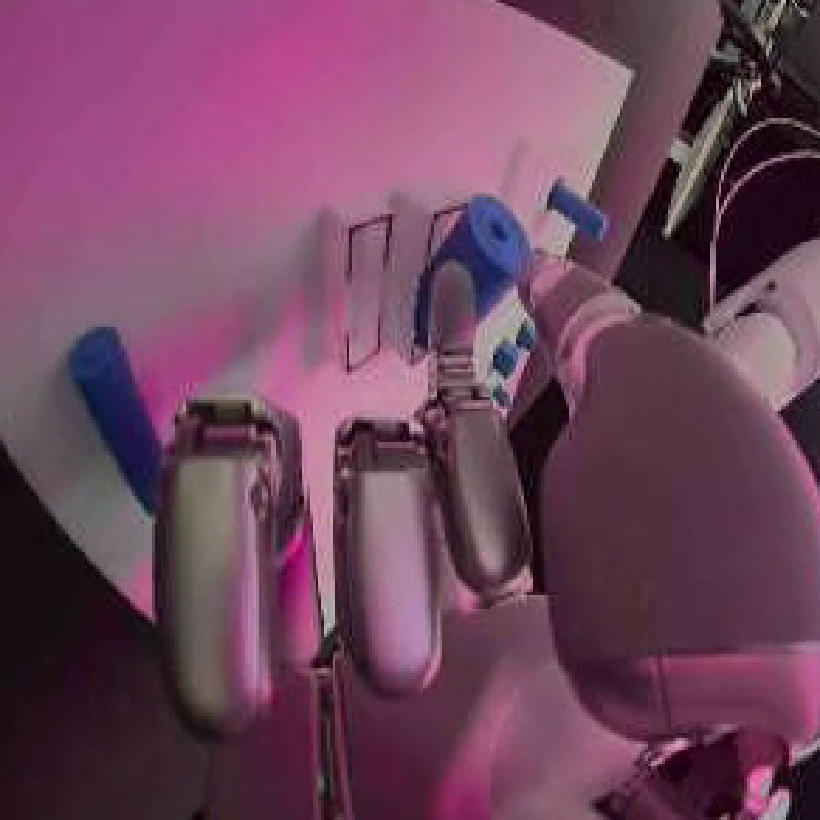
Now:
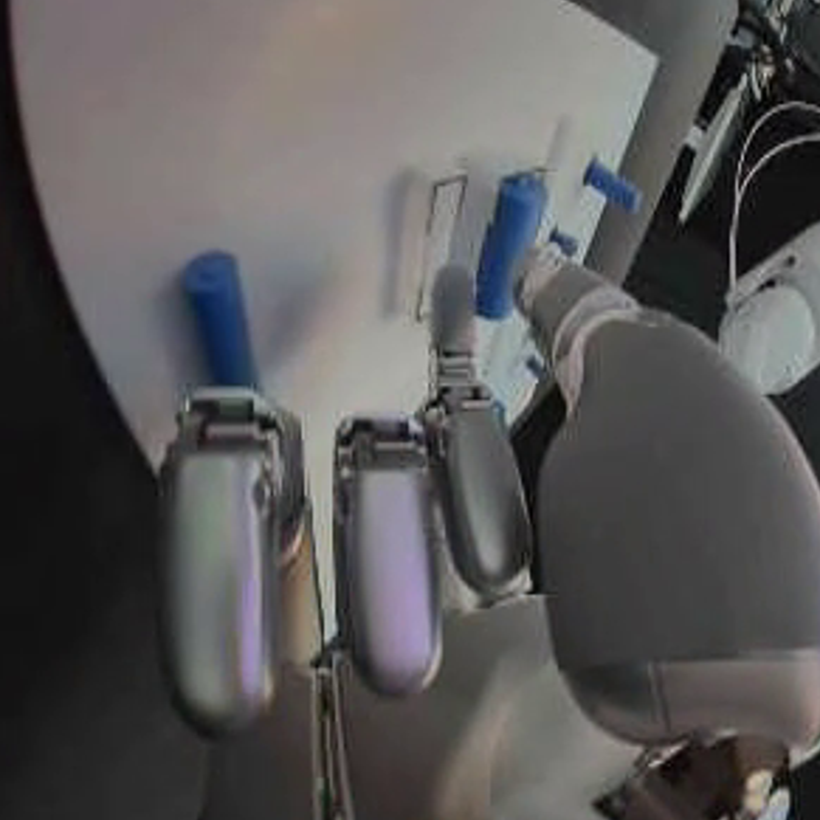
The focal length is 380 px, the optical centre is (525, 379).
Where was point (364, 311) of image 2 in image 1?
[289, 363]
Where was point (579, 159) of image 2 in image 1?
[541, 183]
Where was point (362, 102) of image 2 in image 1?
[261, 143]
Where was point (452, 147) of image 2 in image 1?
[380, 182]
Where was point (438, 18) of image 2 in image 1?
[351, 39]
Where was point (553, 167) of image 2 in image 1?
[509, 194]
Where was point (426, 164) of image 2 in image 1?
[351, 205]
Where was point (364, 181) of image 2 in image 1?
[273, 229]
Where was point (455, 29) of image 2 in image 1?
[374, 50]
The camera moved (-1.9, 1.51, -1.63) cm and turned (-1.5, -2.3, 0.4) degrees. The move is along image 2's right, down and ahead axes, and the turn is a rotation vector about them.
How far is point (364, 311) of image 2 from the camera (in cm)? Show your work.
Match in image 1: (289, 363)
Lens distortion: too large to triangulate
Depth ≈ 15.0 cm
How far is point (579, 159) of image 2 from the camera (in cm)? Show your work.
Match in image 1: (541, 183)
Lens distortion: too large to triangulate
Depth ≈ 25.3 cm
